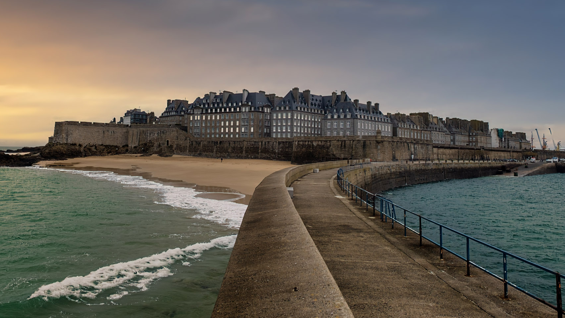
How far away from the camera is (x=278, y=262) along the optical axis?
18.1ft

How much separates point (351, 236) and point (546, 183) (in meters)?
59.6

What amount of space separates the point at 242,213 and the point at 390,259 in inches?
436

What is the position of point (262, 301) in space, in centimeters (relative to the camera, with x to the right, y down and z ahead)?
(-25, 177, 428)

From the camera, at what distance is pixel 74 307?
304 inches

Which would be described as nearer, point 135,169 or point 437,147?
point 135,169

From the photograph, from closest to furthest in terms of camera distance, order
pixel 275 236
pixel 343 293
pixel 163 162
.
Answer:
pixel 343 293
pixel 275 236
pixel 163 162

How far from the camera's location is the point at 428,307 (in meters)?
5.09

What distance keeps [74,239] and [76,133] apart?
73778mm

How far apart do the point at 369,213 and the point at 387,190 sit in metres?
28.9

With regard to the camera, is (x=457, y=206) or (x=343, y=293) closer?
(x=343, y=293)

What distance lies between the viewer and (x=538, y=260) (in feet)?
46.4

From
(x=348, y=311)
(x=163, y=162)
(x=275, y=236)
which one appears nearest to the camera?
(x=348, y=311)

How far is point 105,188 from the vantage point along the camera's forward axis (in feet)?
89.7

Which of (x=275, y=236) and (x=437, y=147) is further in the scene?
(x=437, y=147)

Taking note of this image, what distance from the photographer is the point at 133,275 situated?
9342 mm

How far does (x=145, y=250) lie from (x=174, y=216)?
4.92 metres

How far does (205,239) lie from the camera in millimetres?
12545

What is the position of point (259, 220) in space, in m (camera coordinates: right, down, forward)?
(-0.59, 1.58, 8.71)

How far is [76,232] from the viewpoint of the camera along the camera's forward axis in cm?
1407

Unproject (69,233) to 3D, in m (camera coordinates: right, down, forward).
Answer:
(-8.75, 3.08, 13.92)

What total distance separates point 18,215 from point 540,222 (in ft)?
103

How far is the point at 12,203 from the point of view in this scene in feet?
73.0
